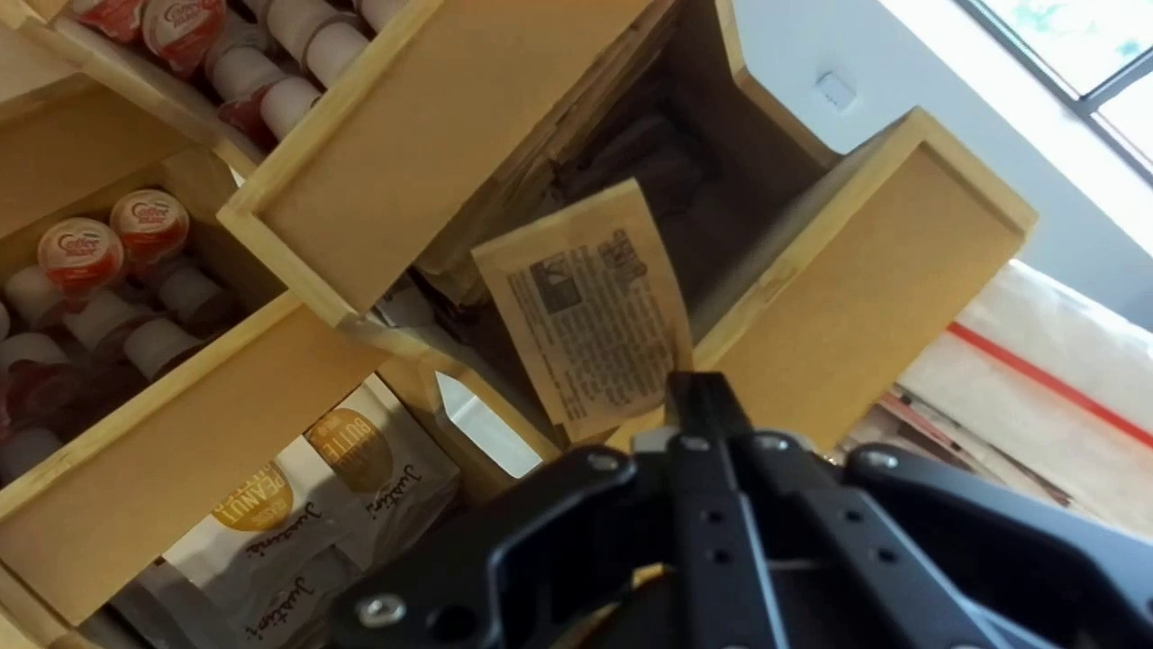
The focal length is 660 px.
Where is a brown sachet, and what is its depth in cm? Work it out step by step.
Pixel: (594, 316)
Edge pixels: (552, 214), (641, 414)
Size in pixels = sqrt((641 - 552)**2 + (414 - 214)**2) = 219 px
True size ~ 6.0 cm
Distance from the camera = focal length * true size / size in pixels = 660 * 6.0 / 219 = 18.1 cm
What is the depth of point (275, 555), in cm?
30.5
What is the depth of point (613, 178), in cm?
30.4
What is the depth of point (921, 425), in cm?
20.5
